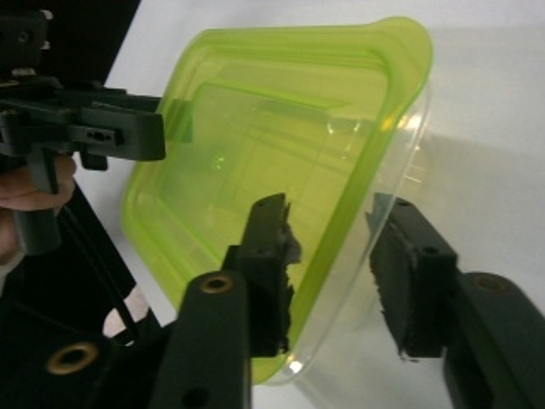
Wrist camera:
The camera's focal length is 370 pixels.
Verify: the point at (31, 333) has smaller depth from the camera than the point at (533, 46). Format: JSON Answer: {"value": false}
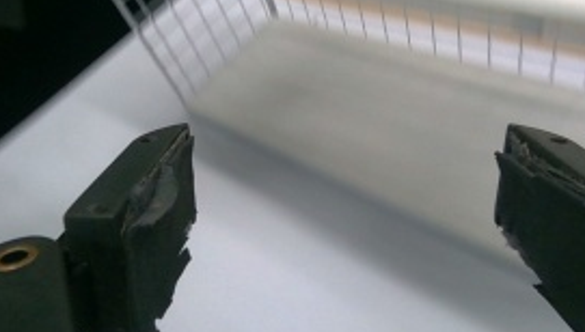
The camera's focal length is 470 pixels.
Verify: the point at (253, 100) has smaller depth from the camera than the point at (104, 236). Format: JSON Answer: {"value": false}
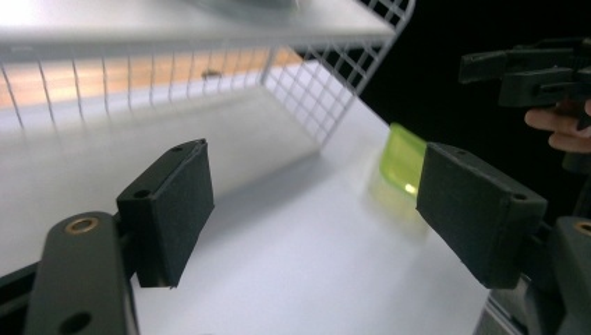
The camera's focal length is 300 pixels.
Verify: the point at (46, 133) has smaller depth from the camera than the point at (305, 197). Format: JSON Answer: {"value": true}
